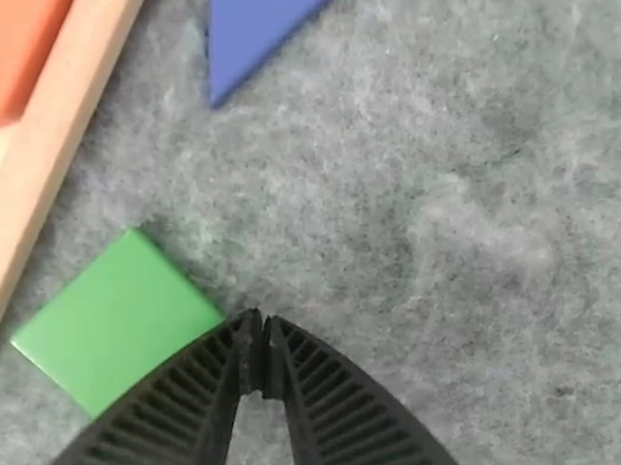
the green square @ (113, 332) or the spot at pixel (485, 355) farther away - the spot at pixel (485, 355)
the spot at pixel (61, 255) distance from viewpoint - 11.9 cm
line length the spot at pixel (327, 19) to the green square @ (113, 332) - 8.7 cm
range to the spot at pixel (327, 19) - 12.6 cm
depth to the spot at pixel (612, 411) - 14.2 cm
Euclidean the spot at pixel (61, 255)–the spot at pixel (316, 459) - 7.5 cm
